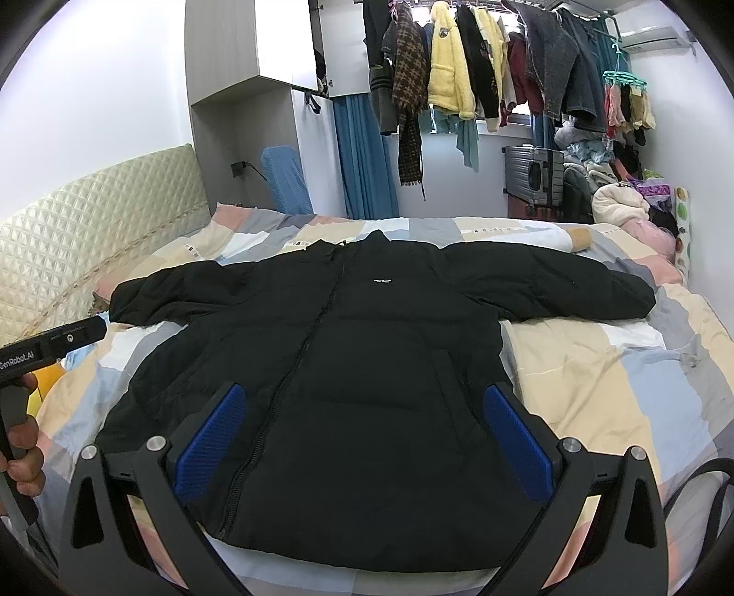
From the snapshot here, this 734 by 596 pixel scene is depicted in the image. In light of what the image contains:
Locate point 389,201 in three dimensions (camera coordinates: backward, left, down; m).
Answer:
(-2.294, -0.223, -0.857)

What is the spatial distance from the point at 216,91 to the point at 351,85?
47.00 inches

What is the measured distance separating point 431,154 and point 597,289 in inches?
82.01

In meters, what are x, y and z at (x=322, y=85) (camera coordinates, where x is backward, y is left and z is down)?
(-1.633, 0.303, -1.609)

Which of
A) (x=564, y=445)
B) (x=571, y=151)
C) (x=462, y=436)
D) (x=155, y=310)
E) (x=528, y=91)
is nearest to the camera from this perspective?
(x=564, y=445)

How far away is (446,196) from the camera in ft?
7.412

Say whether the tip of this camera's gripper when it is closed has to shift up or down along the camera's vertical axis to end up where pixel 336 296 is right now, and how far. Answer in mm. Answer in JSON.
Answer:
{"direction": "up", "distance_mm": 47}

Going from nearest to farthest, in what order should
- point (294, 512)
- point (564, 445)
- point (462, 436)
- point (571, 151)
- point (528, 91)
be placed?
point (564, 445), point (294, 512), point (462, 436), point (528, 91), point (571, 151)

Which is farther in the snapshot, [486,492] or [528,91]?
[528,91]

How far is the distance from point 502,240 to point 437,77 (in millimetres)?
1010

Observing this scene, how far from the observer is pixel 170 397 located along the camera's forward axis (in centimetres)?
31.8

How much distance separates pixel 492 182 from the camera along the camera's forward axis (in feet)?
6.904

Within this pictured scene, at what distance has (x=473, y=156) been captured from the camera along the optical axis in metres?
1.559

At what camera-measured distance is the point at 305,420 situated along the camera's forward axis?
0.266m

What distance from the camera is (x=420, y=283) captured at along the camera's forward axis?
1.737ft

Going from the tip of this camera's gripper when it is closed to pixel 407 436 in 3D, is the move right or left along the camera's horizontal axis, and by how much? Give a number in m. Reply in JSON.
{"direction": "right", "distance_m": 0.040}

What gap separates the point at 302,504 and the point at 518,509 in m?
0.183

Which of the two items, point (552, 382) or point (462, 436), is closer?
point (462, 436)

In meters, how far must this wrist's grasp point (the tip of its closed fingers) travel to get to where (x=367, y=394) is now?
0.177

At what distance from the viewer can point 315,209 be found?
175.4 centimetres

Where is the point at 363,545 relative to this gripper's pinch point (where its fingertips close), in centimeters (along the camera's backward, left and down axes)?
(-2.4, 0.1, 14.6)

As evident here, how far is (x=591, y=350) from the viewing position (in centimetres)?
34.4

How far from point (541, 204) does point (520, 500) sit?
1964 mm

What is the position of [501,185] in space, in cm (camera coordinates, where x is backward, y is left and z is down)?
(-209.4, -119.9, -101.0)

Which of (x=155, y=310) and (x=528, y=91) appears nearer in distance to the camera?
(x=155, y=310)

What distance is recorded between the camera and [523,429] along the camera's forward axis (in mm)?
75

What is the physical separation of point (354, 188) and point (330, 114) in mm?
662
